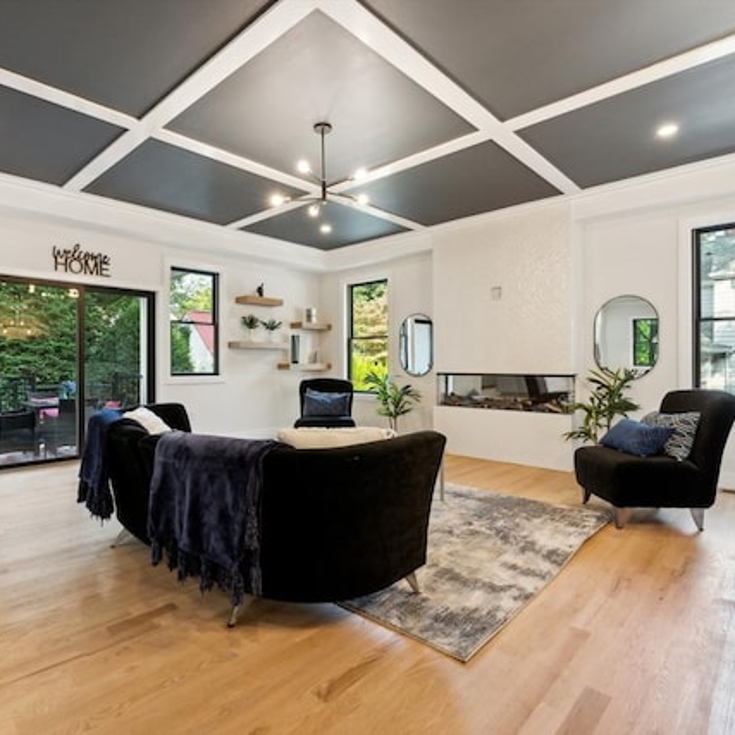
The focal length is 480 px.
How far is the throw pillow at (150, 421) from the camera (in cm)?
295.1
